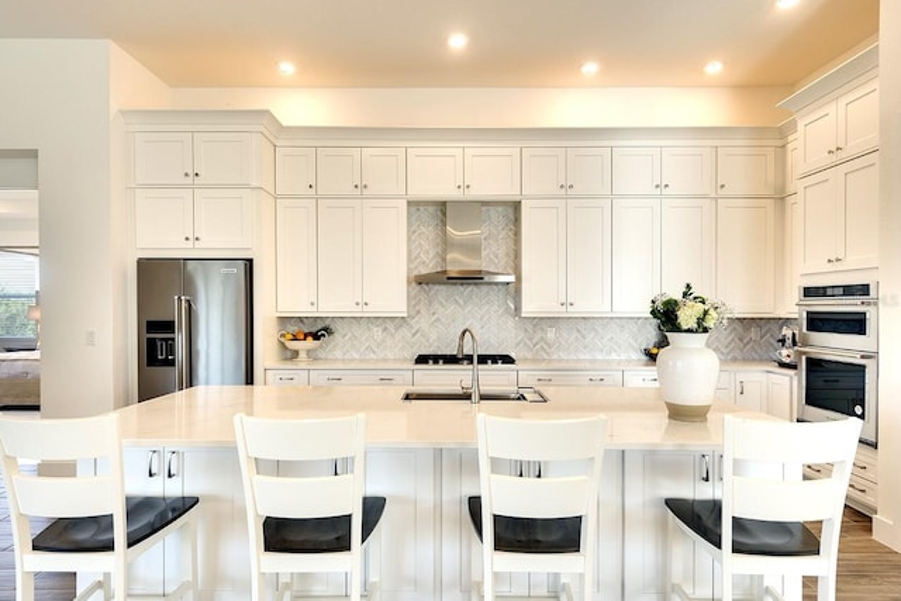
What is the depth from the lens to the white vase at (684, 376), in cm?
213.5
